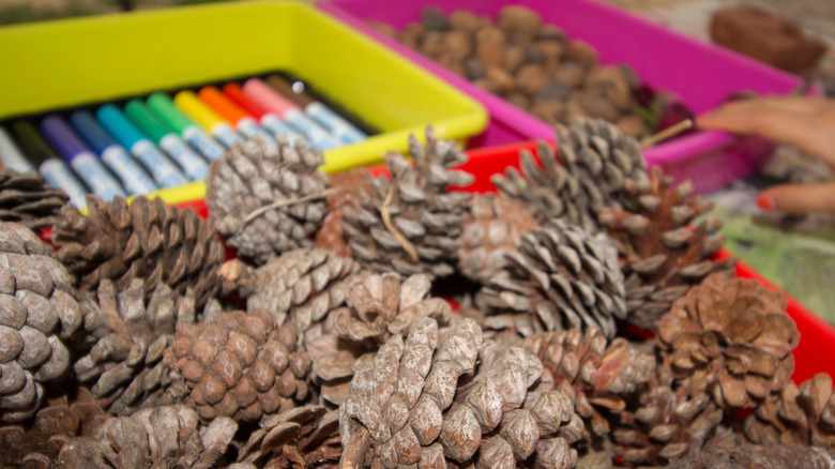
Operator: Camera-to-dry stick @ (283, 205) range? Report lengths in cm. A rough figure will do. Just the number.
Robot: 30
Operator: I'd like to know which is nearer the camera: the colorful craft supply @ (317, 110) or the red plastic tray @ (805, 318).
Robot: red plastic tray
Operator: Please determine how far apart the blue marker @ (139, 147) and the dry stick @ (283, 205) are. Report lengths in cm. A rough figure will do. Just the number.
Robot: 19
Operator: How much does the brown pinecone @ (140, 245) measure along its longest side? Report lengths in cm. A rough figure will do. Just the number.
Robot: 6
